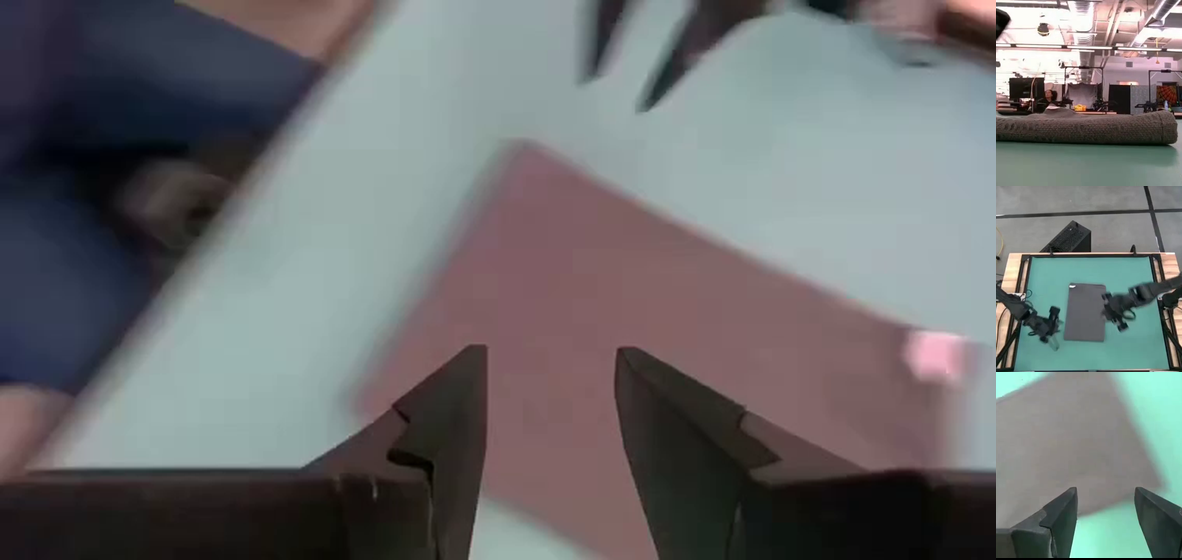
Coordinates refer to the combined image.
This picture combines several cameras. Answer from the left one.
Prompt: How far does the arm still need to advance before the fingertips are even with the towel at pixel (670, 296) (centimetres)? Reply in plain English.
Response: Roughly 26.1cm.

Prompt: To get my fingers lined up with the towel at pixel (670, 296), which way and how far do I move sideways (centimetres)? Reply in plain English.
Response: My estimate is 11.6cm right.

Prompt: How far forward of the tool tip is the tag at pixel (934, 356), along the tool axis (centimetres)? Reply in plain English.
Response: Roughly 25.0cm.

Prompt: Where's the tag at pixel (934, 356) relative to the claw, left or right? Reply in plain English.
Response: Going by the photo, right.

